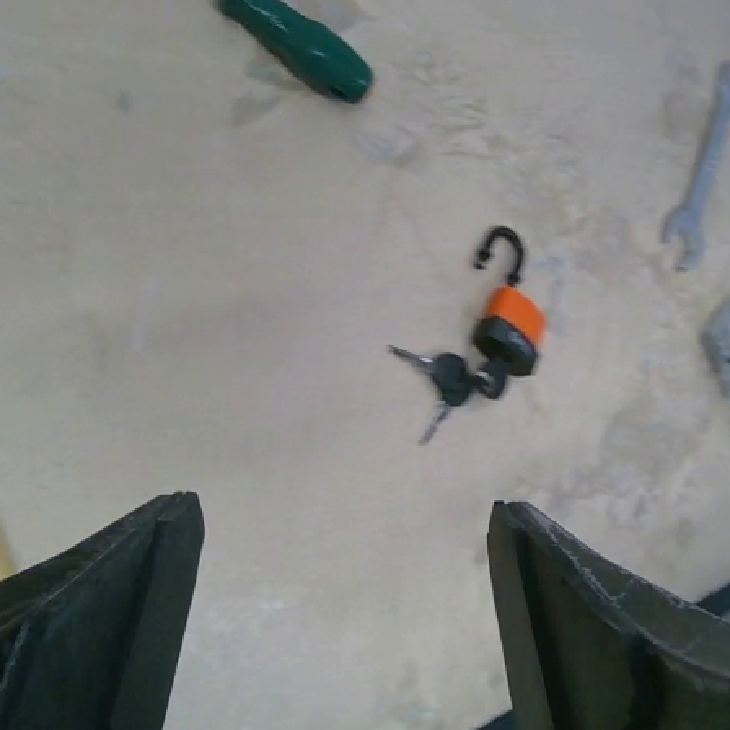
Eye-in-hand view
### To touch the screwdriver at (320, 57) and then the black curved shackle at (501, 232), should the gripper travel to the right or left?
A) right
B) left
A

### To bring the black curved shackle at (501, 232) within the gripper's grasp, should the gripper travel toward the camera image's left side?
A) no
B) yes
A

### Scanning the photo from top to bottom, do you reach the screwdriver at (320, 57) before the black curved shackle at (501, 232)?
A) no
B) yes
B

